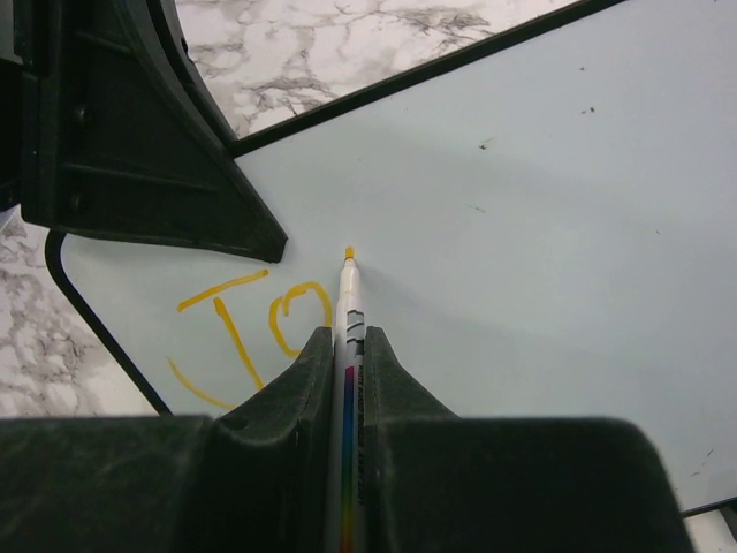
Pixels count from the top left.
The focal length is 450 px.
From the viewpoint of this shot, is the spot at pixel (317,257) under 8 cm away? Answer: No.
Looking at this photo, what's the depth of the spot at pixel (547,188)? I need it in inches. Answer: 6.6 in.
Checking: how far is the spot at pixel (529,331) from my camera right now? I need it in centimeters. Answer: 20.0 cm.
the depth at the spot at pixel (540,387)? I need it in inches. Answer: 8.6 in.
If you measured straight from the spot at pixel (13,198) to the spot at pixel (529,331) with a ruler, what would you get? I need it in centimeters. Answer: 19.7 cm.
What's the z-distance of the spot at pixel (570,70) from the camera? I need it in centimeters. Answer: 14.7 cm.
